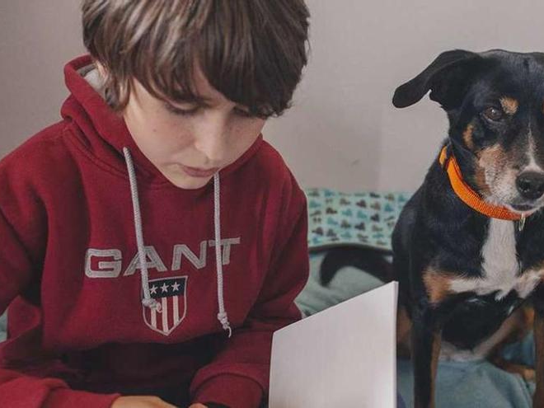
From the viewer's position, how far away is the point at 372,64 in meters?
1.82

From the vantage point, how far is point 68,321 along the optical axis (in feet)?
3.44

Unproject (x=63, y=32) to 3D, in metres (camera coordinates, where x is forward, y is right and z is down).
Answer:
(1.75, -0.44, -0.36)

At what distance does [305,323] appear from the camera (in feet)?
3.31

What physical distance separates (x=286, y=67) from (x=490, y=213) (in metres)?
0.48

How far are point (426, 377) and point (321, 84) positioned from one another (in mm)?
804

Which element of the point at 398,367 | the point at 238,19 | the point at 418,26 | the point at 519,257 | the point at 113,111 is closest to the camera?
the point at 238,19

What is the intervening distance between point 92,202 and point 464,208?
0.53 m

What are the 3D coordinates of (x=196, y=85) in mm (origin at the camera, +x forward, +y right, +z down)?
(787, -72, -113)

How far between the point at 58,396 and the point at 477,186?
2.02 feet

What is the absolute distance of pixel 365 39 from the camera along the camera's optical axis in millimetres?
1791

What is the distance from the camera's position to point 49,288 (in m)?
1.02

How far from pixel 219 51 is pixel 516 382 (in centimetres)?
93

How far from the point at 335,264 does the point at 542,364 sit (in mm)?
499

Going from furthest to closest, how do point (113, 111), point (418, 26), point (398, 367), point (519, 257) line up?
point (418, 26), point (398, 367), point (519, 257), point (113, 111)

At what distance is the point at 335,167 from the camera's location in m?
1.95

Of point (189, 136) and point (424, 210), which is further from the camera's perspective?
point (424, 210)

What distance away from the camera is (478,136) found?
1.11 m

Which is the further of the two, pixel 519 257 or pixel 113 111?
pixel 519 257

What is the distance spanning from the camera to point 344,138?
6.24ft

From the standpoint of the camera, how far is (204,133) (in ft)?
2.74

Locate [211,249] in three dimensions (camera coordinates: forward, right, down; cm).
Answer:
(108, -8, 6)
